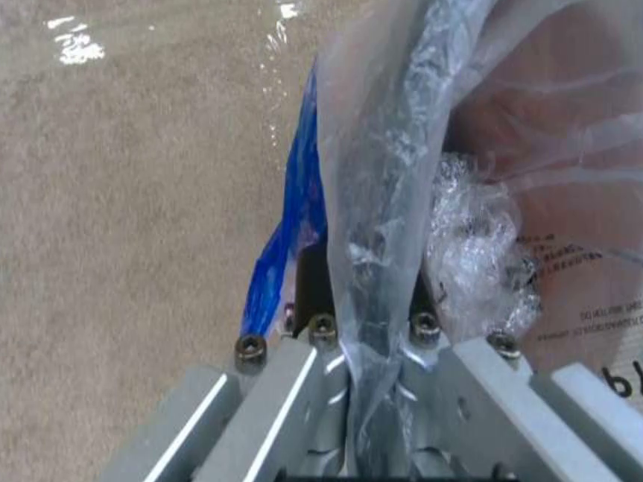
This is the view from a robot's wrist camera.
Operator: Say the depth of pixel 18,284.
Robot: approximately 39.7 cm
Operator: Between pixel 492,216 and pixel 98,100, which is at greater depth?
Robot: pixel 98,100
Operator: Find the depth of pixel 194,107.
Robot: approximately 44.2 cm
Operator: If you measured straight from pixel 10,153 to pixel 18,284 with a ruler, what would you get?
Robot: approximately 11.3 cm
